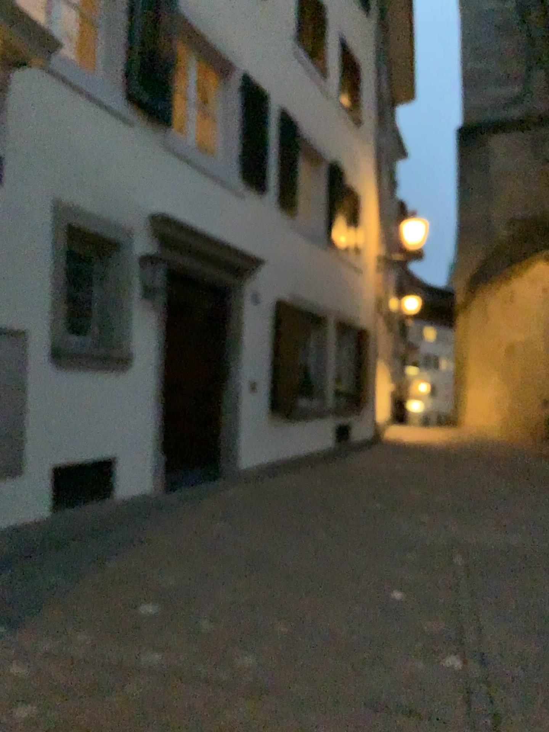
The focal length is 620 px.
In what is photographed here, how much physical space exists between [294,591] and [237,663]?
40.1 inches

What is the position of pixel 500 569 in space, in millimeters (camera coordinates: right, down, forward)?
(1641, 1525, 4508)

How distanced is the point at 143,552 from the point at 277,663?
1830mm

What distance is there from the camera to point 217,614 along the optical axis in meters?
3.47

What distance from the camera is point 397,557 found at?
15.5 feet

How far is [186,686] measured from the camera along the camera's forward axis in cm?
270

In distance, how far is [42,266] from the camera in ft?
14.9

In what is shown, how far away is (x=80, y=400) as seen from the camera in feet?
16.3

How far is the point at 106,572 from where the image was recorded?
4051mm

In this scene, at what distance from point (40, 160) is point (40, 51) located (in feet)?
4.93

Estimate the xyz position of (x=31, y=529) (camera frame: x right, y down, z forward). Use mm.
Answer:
(-1755, 1241, 4527)

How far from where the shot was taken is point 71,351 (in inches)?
192

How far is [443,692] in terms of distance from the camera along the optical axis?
2768 millimetres

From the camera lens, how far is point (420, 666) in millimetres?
2996

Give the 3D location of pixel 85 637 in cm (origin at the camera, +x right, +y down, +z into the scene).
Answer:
(-94, 140, 312)
